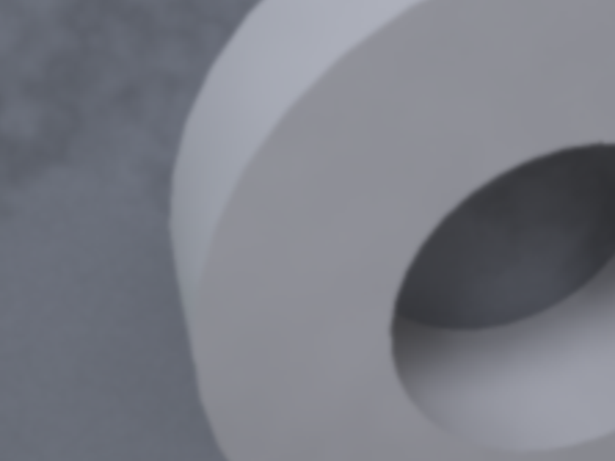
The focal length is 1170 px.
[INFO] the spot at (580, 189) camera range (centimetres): 11.9
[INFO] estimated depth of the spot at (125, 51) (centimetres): 10.2
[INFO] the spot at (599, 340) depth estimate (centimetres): 11.9
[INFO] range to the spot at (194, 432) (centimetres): 12.6
